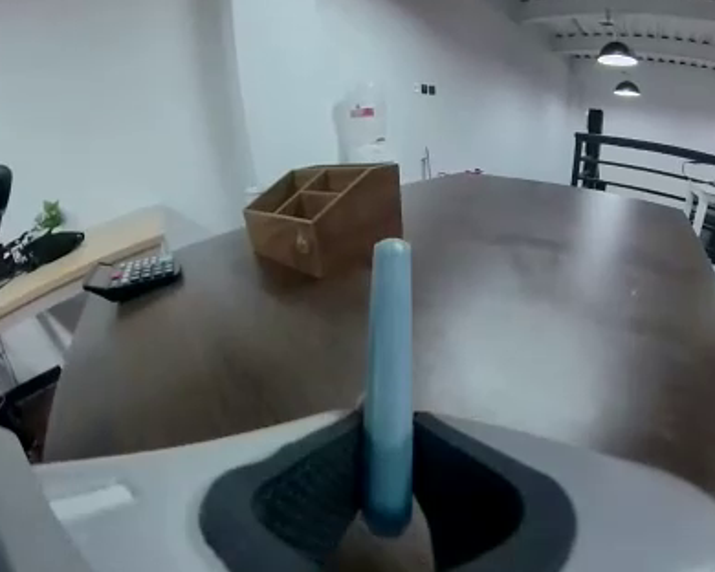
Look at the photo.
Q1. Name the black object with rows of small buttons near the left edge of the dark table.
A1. A calculator

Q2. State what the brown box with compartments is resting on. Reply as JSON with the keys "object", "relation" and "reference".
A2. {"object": "brown box with compartments", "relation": "on", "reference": "dark table"}

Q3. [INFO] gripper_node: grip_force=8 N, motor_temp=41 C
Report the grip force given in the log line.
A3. 8 N

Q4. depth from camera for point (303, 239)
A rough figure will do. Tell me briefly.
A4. About 32 cm from the camera.

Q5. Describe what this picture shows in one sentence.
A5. A gripper holds a blue stick-like object upright in front of a dark table with a brown compartment box and a calculator on it, in a white-walled room with hanging lamps.

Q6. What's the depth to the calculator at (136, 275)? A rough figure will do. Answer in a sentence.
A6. Its depth is about 36 cm.

